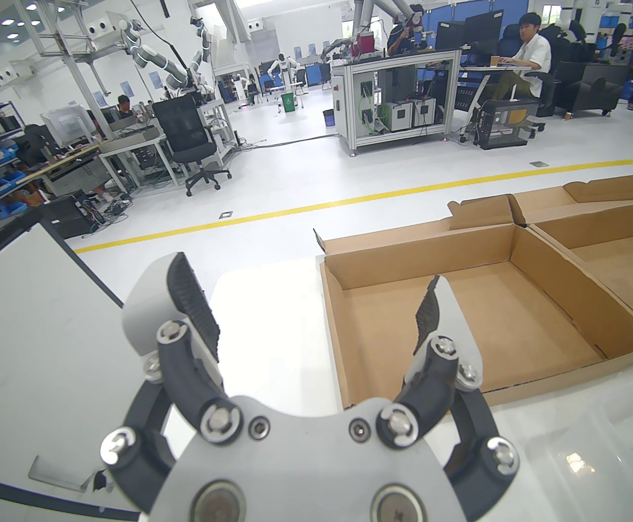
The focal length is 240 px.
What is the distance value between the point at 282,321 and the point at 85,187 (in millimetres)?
4011

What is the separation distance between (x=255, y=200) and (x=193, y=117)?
1.408m

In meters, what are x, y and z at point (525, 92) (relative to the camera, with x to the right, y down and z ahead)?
(2.368, -1.886, 2.329)

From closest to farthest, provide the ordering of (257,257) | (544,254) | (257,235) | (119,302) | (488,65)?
(544,254) → (119,302) → (257,257) → (257,235) → (488,65)

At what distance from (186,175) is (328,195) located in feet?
6.952

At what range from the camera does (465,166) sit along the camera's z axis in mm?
2240

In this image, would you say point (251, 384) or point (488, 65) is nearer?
point (251, 384)

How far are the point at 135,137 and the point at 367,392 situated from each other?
3835 mm

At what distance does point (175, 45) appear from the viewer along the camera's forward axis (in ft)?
11.410

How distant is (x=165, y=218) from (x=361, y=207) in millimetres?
2058

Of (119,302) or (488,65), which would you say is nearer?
(119,302)

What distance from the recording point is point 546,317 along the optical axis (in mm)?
296

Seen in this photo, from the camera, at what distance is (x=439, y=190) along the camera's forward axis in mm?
2001

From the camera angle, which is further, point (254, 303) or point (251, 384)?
point (254, 303)

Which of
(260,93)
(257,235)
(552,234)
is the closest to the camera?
(552,234)

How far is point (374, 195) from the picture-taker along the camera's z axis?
2111mm

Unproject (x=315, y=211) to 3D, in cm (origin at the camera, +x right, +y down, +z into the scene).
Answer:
(6.1, -47.1, 208.1)

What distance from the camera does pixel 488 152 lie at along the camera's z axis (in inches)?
94.04

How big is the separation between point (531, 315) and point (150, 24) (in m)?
5.354

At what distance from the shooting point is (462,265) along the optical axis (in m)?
0.386

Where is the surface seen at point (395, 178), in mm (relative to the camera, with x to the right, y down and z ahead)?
(857, -854, 2291)

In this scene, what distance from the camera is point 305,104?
234.43 inches

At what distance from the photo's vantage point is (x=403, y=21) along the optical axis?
2.546 meters
